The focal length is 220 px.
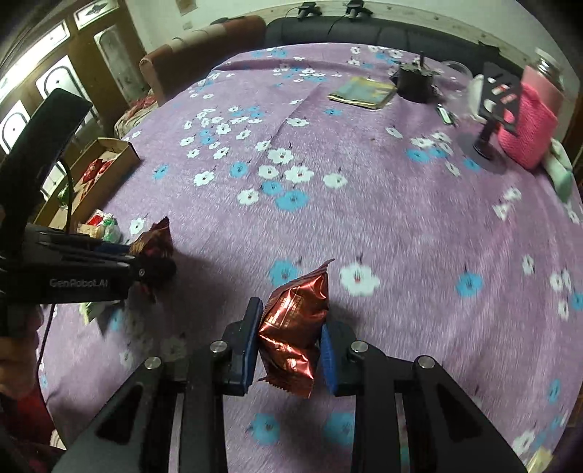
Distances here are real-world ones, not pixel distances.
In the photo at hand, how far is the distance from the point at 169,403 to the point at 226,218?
0.160 metres

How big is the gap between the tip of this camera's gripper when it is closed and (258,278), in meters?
0.041

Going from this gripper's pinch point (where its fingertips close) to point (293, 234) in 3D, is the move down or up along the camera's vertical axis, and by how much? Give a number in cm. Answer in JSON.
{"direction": "up", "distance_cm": 4.5}

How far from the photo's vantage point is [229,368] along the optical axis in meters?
0.067

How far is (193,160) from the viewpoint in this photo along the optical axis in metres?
0.250

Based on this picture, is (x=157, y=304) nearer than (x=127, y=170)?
Yes

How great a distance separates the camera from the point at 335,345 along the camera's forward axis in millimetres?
79

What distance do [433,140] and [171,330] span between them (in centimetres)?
32.8

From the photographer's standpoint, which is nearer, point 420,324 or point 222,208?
point 420,324

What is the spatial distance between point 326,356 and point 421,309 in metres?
0.089

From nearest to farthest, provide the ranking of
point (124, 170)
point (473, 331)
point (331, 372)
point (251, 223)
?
point (331, 372) → point (473, 331) → point (251, 223) → point (124, 170)

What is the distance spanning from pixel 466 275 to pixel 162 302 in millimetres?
244

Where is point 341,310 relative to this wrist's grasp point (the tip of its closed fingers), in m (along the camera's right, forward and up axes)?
(0.033, 0.010, -0.006)

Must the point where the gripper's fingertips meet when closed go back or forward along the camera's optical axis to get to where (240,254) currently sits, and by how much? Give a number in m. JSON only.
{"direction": "forward", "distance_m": 0.044}

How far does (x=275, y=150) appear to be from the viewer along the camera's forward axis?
0.227 meters

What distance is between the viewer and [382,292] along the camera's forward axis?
14.0 centimetres

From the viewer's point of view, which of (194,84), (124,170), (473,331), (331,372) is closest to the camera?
(331,372)

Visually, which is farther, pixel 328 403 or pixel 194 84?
pixel 194 84

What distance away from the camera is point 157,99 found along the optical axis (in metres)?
1.029

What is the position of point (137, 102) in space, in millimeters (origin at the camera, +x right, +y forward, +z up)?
(-1778, 1782, 1686)

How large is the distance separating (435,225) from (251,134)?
0.226 metres

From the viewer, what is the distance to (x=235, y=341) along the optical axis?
80mm

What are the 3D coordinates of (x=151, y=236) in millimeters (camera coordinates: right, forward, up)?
(-105, 148, 7)

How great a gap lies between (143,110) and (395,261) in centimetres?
251.3

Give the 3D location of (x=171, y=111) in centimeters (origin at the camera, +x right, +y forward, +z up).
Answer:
(-24.7, 36.5, 28.5)

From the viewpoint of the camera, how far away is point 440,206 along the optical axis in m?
0.162

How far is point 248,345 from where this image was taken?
7.7 centimetres
